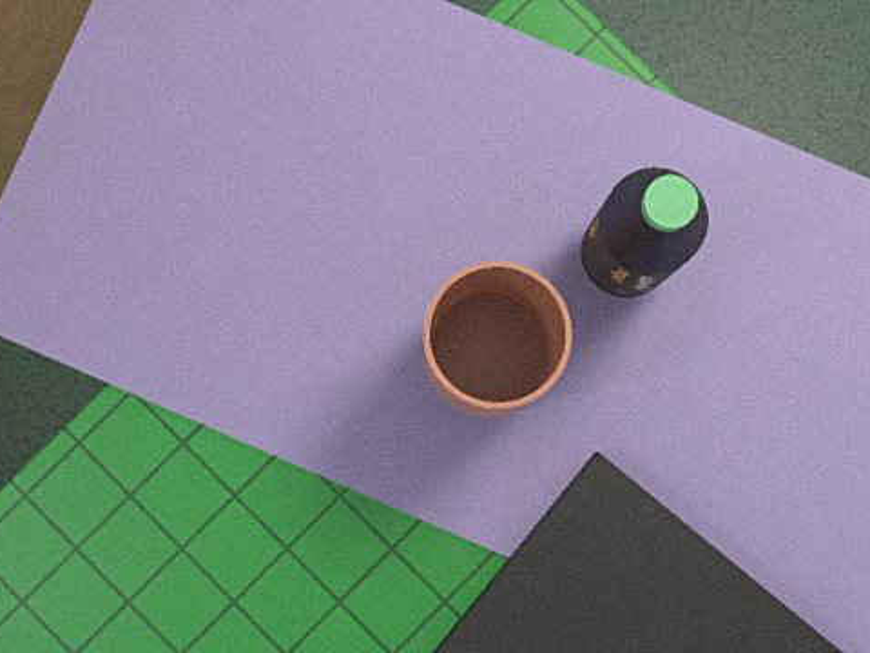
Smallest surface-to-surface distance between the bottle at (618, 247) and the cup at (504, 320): 4.2 centimeters
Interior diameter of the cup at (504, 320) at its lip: 8.1 centimeters
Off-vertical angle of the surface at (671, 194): 90 degrees
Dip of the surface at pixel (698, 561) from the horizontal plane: 0 degrees
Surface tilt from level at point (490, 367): 0 degrees
